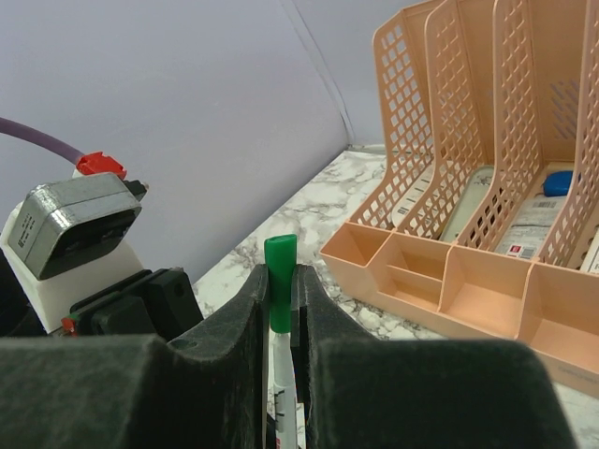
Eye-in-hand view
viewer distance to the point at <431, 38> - 0.448 m
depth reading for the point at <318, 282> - 0.120 m
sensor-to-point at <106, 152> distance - 0.632 m
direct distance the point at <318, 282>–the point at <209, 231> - 0.684 m
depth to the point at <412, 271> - 0.474 m
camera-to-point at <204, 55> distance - 0.685 m
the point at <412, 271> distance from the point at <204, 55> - 0.541 m
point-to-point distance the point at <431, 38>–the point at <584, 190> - 0.250 m
